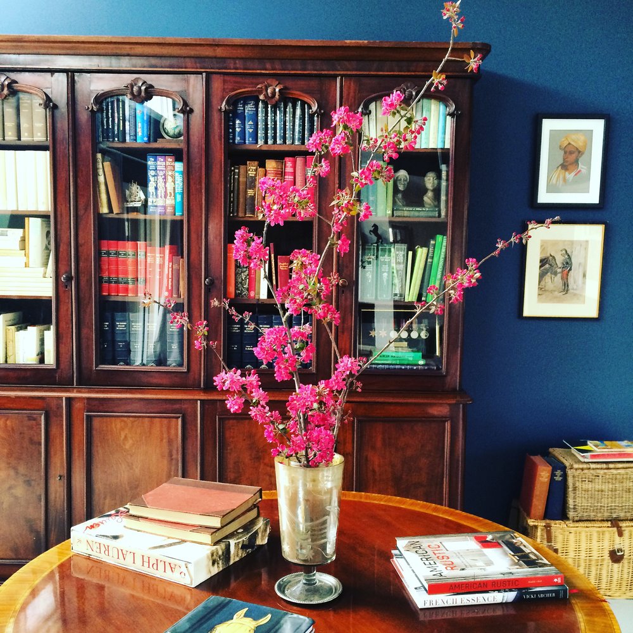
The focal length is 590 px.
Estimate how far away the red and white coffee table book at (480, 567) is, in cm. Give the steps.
Edge pixels: (397, 539), (563, 584)
True size ≈ 32.2 cm
Size in pixels = sqrt((563 - 397)^2 + (584 - 539)^2) = 172 px
Depth = focal length * true size / size in pixels = 590 * 32.2 / 172 = 110.5 cm
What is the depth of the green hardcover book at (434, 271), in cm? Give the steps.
Edge pixels: (440, 235), (429, 300)
True size ≈ 27.3 cm
Size in pixels = sqrt((440 - 429)^2 + (300 - 235)^2) = 66 px
Depth = focal length * true size / size in pixels = 590 * 27.3 / 66 = 244.0 cm
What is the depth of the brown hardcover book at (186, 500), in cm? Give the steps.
Edge pixels: (128, 507), (260, 488)
True size ≈ 27.3 cm
Size in pixels = sqrt((260 - 128)^2 + (507 - 488)^2) = 133 px
Depth = focal length * true size / size in pixels = 590 * 27.3 / 133 = 121.1 cm
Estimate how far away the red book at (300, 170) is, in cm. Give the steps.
Edge pixels: (301, 156), (300, 188)
True size ≈ 13.0 cm
Size in pixels = sqrt((301 - 300)^2 + (188 - 156)^2) = 32 px
Depth = focal length * true size / size in pixels = 590 * 13.0 / 32 = 239.7 cm
